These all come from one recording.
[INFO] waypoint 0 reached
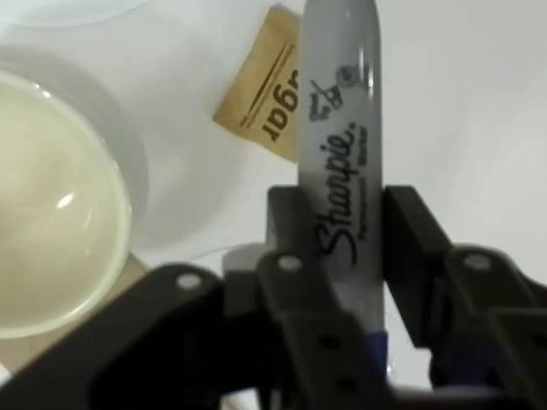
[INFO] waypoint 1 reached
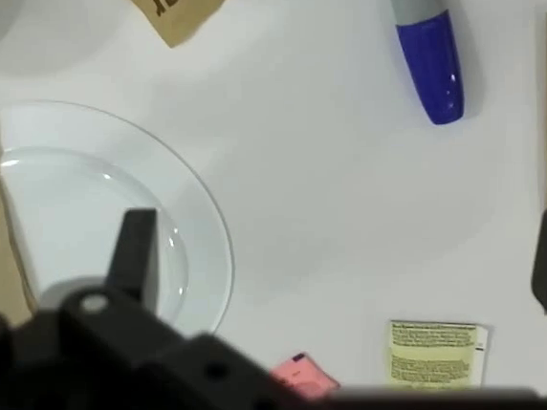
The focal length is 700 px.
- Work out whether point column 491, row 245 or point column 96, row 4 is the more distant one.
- point column 491, row 245
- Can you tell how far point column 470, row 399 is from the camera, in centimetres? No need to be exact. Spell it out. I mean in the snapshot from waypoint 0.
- ten centimetres
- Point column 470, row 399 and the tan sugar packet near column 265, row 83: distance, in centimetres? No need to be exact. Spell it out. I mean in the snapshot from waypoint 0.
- twenty-four centimetres
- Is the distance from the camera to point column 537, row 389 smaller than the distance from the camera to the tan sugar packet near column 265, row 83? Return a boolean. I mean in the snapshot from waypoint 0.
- true
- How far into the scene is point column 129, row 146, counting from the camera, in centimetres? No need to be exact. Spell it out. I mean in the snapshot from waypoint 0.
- thirty-four centimetres
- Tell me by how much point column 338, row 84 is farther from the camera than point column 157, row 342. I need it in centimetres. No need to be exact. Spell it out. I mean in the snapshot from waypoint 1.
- twenty-three centimetres
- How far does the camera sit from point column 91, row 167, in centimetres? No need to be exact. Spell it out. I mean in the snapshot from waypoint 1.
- thirty-six centimetres
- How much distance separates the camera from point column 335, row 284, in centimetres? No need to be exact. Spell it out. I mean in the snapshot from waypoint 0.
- sixteen centimetres
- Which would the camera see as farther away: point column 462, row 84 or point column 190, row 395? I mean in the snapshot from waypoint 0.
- point column 462, row 84
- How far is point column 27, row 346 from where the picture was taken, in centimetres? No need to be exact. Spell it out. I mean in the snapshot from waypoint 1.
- eleven centimetres
